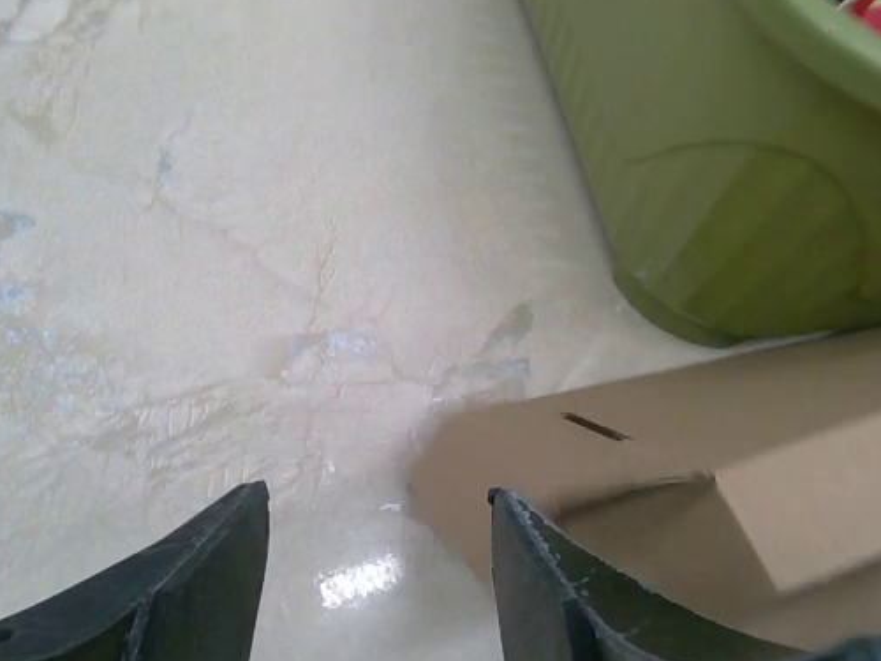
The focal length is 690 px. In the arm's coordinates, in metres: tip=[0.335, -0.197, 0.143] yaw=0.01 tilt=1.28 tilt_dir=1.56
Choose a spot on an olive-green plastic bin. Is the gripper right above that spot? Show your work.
Olive-green plastic bin: at (776, 155)
Where the gripper would land: (370, 594)
Error right in the picture: about 0.121 m
Error up in the picture: about 0.115 m
Picture right, in the arm's axes = (cos(yaw), sin(yaw)) = (cos(0.01), sin(0.01)) = (1.000, 0.010)
Picture up, in the arm's axes = (-sin(yaw), cos(yaw)) = (-0.010, 1.000)
Move = error right * picture right + error up * picture up = 0.121 * (1.000, 0.010) + 0.115 * (-0.010, 1.000) = (0.120, 0.116) m
New position = tip + move = (0.335, -0.197) + (0.120, 0.116) = (0.455, -0.081) m
Distance to move = sqrt(0.120^2 + 0.116^2) = 0.167 m
Lined up (within 0.02 m)? 0.167 >= 0.02, so no
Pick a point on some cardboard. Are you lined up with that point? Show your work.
Cardboard: at (783, 489)
Where the gripper would land: (370, 594)
Error right in the picture: about 0.094 m
Error up in the picture: about 0.006 m
Picture right, in the arm's axes = (cos(yaw), sin(yaw)) = (cos(0.01), sin(0.01)) = (1.000, 0.010)
Picture up, in the arm's axes = (-sin(yaw), cos(yaw)) = (-0.010, 1.000)
Move = error right * picture right + error up * picture up = 0.094 * (1.000, 0.010) + 0.006 * (-0.010, 1.000) = (0.094, 0.007) m
New position = tip + move = (0.335, -0.197) + (0.094, 0.007) = (0.429, -0.190) m
Distance to move = sqrt(0.094^2 + 0.007^2) = 0.094 m
Lined up (within 0.02 m)? 0.094 >= 0.02, so no
